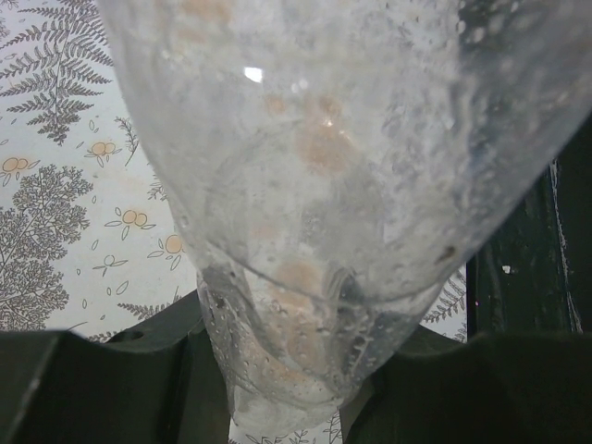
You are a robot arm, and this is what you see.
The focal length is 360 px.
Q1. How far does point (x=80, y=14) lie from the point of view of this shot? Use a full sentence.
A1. Relative to the camera, point (x=80, y=14) sits at a depth of 308 millimeters.

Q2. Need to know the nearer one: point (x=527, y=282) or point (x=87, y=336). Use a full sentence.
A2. For point (x=527, y=282) versus point (x=87, y=336), closer to the camera is point (x=87, y=336).

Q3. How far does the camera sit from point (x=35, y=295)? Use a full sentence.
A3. The range from the camera to point (x=35, y=295) is 221 millimeters.

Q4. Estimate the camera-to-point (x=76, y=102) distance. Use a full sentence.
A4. The camera is separated from point (x=76, y=102) by 275 millimeters.

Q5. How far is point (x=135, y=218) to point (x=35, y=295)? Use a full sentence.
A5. Going straight from point (x=135, y=218) to point (x=35, y=295) covers 75 millimeters.

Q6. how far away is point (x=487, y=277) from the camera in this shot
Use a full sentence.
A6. Point (x=487, y=277) is at a depth of 248 millimeters.

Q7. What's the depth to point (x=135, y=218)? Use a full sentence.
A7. The range from the camera to point (x=135, y=218) is 244 millimeters.

